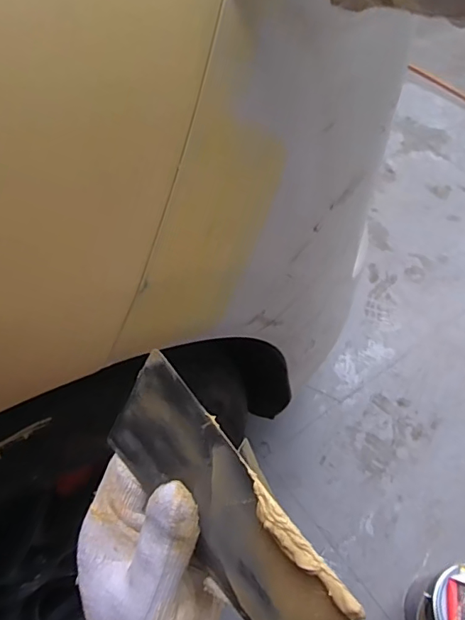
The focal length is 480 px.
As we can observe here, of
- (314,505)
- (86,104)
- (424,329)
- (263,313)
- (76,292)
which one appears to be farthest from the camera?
(424,329)

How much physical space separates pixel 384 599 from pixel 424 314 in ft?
2.337

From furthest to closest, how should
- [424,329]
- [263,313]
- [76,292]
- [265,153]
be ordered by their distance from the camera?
[424,329] → [263,313] → [265,153] → [76,292]

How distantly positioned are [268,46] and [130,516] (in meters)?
0.271

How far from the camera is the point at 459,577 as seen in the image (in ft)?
2.411

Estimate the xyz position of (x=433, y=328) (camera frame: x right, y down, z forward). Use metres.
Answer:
(0.531, 0.048, 1.250)

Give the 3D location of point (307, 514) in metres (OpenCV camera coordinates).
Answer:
(0.152, 0.418, 0.950)

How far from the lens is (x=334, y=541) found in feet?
3.003

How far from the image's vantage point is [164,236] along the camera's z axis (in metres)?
0.288

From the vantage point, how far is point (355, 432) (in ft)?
3.522

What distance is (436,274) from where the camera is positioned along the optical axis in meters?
1.350

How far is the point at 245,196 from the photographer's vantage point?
0.326 meters

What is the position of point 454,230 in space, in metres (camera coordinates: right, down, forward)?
(0.669, -0.239, 1.445)

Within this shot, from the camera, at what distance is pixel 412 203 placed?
1497 millimetres

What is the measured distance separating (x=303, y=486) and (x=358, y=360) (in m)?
0.355

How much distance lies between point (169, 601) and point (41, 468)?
0.671 feet

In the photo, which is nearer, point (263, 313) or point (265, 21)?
point (265, 21)

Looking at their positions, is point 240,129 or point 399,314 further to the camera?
point 399,314

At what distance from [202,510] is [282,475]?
83.1 centimetres

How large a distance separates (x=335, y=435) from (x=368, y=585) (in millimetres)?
313

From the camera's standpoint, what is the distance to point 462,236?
1.435 metres

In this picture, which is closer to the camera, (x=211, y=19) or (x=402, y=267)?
(x=211, y=19)

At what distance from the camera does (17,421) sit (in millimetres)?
363
